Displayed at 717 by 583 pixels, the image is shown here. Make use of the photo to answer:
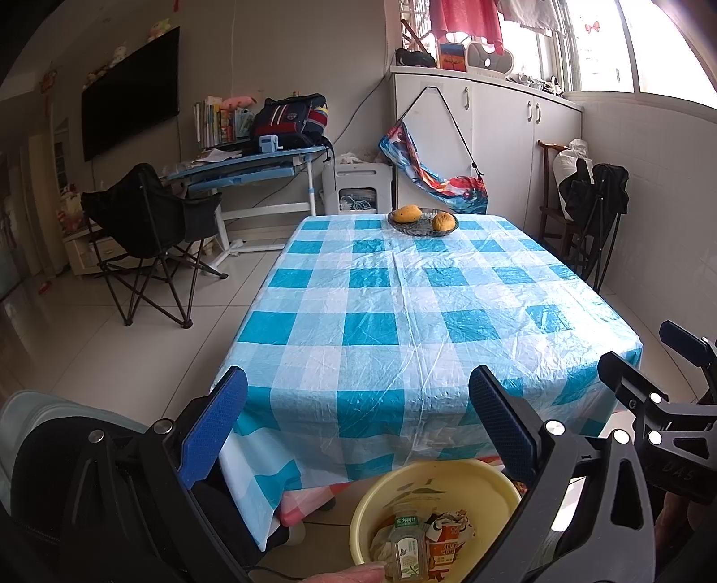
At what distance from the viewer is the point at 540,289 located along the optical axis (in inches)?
12.55

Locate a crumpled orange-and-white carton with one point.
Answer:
[448, 538]

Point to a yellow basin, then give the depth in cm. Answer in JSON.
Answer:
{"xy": [475, 482], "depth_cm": 29.3}

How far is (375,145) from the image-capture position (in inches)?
54.15

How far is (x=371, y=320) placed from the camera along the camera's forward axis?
0.946 feet

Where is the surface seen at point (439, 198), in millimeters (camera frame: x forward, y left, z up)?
(1265, -403, 454)

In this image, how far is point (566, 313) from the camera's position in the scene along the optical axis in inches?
10.50

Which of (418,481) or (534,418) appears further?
(418,481)

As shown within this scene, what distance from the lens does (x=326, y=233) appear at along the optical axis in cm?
51.5

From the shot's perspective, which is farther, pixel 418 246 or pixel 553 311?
pixel 418 246

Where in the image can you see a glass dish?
(423, 225)

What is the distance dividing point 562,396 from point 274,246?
1.529 m

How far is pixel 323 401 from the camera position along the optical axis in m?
0.203

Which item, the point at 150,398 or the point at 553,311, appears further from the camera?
the point at 150,398

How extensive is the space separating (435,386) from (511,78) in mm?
1876

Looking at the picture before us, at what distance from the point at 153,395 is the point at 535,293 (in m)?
0.994

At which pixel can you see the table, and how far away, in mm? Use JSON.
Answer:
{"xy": [403, 314], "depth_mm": 295}

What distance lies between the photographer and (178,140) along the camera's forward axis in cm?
131.4

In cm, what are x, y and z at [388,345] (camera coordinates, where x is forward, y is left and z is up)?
(25.3, -2.9, -5.0)

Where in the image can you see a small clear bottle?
(406,549)

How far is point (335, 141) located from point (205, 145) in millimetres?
737

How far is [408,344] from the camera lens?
253 millimetres
